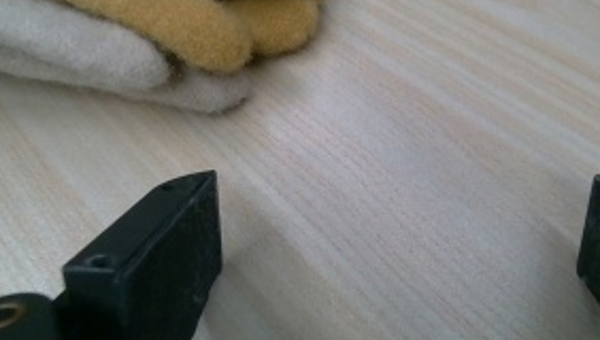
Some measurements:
1. camera to the spot at pixel [73, 79] distance pls
(Unit: millimetres) Leave out the unit.
124
2. depth check: the spot at pixel [26, 45] vs the spot at pixel [135, 230], which is farther
spot at pixel [26, 45]
3. I want the one farther from the camera, the spot at pixel [171, 98] or the spot at pixel [515, 283].
spot at pixel [171, 98]
